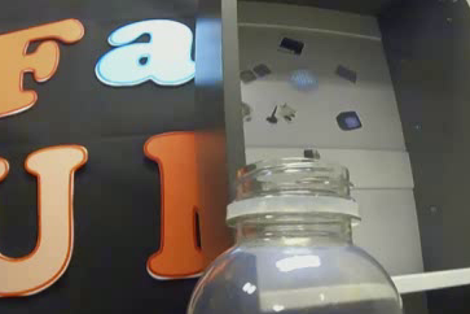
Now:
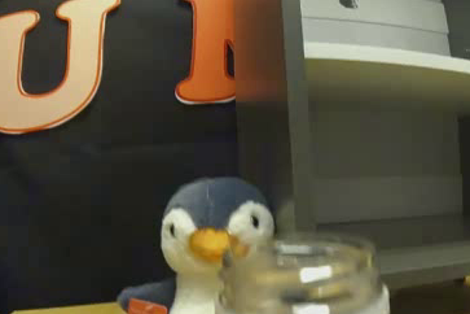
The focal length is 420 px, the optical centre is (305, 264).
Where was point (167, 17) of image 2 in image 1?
[135, 178]
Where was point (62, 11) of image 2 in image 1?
[31, 163]
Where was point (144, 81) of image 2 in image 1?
[115, 249]
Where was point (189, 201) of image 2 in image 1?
out of view
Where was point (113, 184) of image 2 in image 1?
out of view
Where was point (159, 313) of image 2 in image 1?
out of view
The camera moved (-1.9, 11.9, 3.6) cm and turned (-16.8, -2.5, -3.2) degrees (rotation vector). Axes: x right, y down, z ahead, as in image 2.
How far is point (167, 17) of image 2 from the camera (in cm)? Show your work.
In image 1: (135, 178)
Lens distortion: too large to triangulate
Depth ≈ 62.0 cm
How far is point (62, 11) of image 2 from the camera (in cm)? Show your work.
In image 1: (31, 163)
Lens distortion: too large to triangulate
Depth ≈ 55.6 cm
